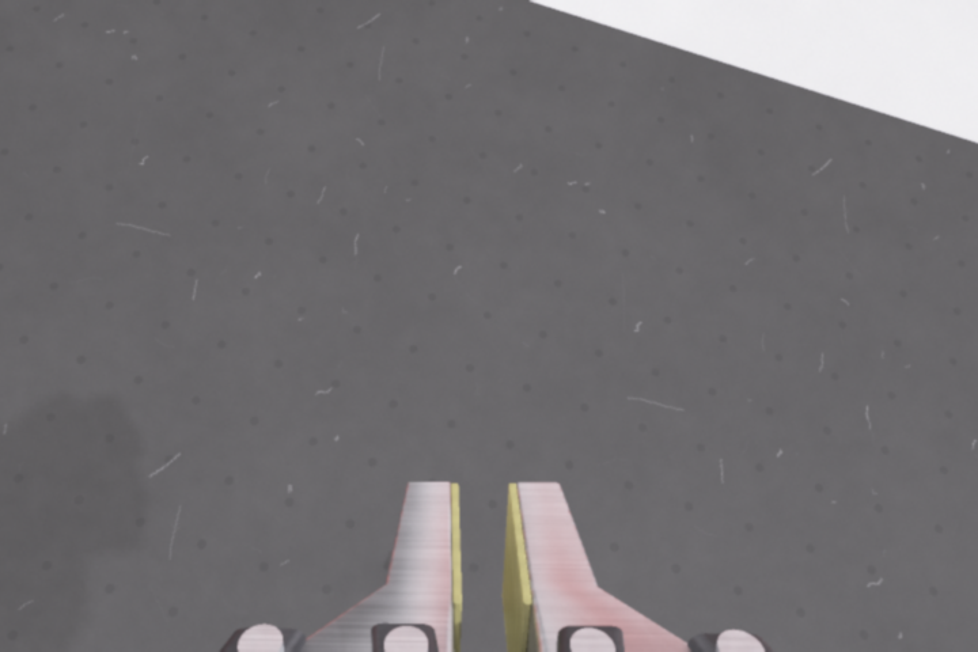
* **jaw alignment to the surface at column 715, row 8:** Right: 12.7 centimeters, then up: 4.4 centimeters
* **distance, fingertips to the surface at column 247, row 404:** 18.5 centimeters
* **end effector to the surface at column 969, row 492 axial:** 14.3 centimeters
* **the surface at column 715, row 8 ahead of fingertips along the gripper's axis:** 31.0 centimeters
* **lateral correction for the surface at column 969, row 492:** Right
